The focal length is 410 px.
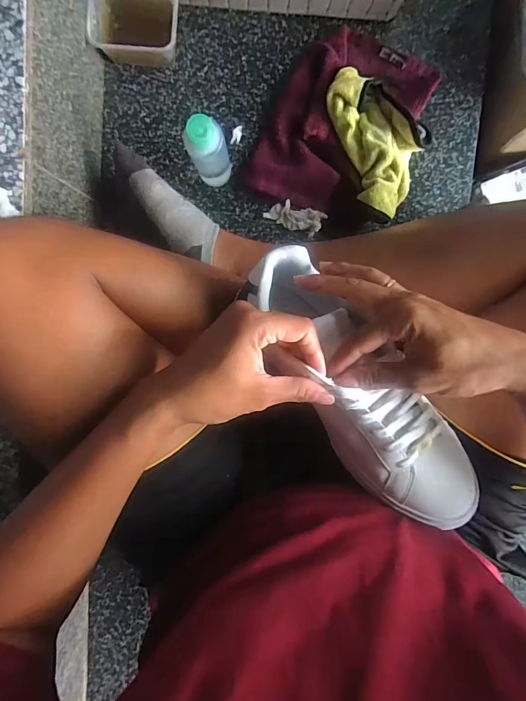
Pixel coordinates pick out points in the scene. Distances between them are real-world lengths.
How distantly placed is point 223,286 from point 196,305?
45 mm

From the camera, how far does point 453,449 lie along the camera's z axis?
378 mm

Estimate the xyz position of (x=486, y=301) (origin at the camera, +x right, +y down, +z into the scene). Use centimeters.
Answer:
(21.5, -4.8, 40.1)

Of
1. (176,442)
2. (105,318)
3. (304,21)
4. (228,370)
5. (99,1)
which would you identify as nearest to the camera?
(228,370)

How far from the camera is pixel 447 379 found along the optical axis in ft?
0.990

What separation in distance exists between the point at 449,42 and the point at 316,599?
0.656 m

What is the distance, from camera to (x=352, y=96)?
0.489 metres

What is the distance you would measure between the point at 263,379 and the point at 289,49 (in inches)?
18.80

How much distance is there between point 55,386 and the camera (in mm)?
319

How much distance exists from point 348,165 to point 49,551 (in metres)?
0.521

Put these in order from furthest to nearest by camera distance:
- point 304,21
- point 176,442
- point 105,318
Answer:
1. point 304,21
2. point 176,442
3. point 105,318

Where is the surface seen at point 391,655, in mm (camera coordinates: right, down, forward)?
(74, 176, 240)

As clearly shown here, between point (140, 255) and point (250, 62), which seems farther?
point (250, 62)

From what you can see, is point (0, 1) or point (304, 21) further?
point (304, 21)

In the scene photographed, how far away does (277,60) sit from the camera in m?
0.534

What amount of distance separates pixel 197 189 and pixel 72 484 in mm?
407

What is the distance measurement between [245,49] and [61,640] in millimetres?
832

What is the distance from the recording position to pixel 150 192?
475 mm

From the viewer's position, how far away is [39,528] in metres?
0.304

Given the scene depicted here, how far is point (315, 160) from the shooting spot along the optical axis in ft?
1.716

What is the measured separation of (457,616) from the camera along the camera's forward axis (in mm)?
270

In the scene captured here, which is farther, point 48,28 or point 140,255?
point 48,28

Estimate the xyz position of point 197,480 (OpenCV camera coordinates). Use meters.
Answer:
(-0.067, 0.132, 0.414)
